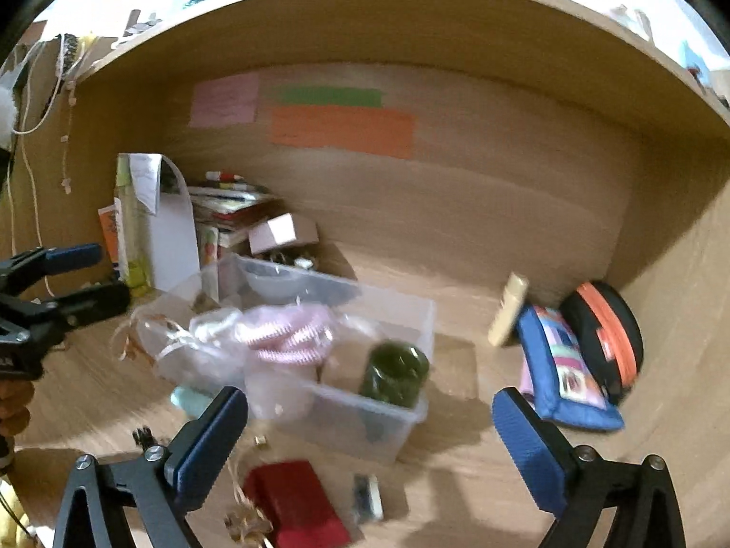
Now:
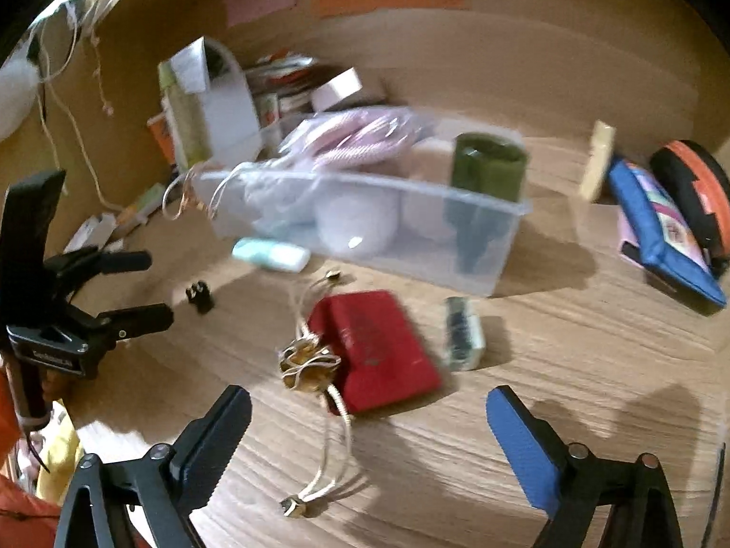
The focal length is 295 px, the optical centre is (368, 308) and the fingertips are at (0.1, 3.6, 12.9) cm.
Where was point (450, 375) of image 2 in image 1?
[357, 529]
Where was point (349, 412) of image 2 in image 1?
out of view
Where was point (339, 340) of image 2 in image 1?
[270, 506]
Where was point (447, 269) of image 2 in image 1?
[356, 444]
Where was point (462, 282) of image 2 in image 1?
[368, 453]
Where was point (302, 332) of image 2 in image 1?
[239, 497]
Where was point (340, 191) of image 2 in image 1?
[269, 375]
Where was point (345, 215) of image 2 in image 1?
[272, 391]
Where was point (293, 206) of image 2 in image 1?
[227, 373]
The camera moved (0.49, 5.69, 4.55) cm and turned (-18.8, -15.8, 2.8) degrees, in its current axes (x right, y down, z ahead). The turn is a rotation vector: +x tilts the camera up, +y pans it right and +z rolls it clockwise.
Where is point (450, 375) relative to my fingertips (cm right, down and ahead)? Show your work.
In image 1: (357, 529)
Lens distortion: too large to triangulate
Estimated depth ~ 15.5 cm
Right of the camera ~ 4.5 cm
Down from the camera ~ 3.7 cm
Offset = (right, down, depth) - fingertips = (4.5, 3.7, 15.5) - (0.1, 3.6, 12.9) = (4.4, 0.1, 2.6) cm
Between the fingers? no
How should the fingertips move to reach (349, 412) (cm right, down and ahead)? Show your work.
In image 1: out of view, so can't triangulate
Estimated depth ~ 13.4 cm
Right of the camera ~ -0.9 cm
Down from the camera ~ 5.0 cm
Offset = (right, down, depth) - fingertips = (-0.9, 5.0, 13.4) - (0.1, 3.6, 12.9) = (-1.0, 1.4, 0.5) cm
Between the fingers? maybe
